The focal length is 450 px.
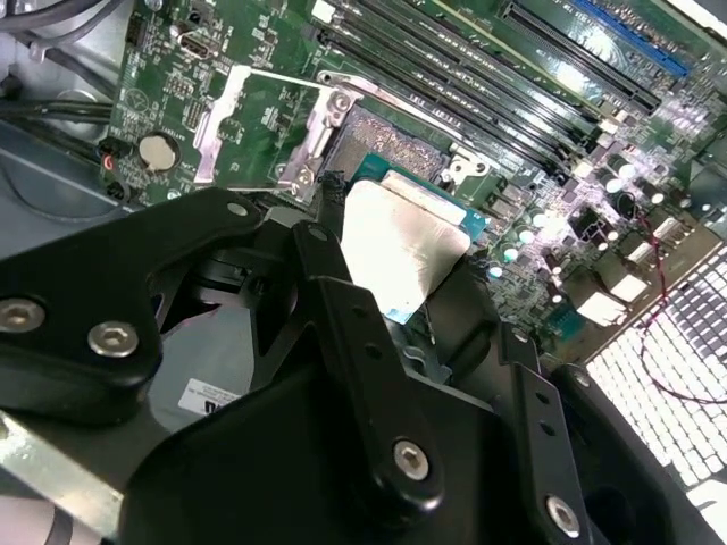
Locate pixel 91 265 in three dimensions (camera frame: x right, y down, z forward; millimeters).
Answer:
(-42, -1, 70)

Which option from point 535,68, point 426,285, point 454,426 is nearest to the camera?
point 454,426

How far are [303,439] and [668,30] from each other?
19.5 centimetres

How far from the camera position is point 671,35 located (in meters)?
0.17

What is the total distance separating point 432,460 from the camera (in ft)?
0.21

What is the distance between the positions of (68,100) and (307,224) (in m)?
0.22

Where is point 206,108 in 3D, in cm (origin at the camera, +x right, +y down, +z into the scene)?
(-8.3, -8.6, 23.9)

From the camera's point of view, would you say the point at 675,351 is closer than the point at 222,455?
No

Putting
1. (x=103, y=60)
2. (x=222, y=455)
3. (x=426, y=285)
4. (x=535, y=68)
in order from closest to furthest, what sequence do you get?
(x=222, y=455) < (x=426, y=285) < (x=535, y=68) < (x=103, y=60)

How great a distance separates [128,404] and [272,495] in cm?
2.3

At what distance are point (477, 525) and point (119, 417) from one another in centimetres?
5.3

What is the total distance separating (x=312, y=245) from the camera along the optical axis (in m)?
0.10

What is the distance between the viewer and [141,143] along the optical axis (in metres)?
0.24

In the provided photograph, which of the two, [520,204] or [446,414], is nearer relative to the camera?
[446,414]

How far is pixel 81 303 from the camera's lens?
0.06 metres

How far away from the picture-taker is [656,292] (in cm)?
24.6

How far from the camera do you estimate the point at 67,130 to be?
26.7 centimetres

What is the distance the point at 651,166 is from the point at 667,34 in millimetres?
86

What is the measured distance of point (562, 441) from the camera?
0.270 ft

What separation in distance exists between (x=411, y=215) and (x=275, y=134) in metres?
0.13

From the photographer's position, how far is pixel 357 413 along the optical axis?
65 millimetres

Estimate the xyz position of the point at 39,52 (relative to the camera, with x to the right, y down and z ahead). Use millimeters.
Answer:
(-173, -117, 239)

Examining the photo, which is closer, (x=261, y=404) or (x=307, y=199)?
(x=261, y=404)
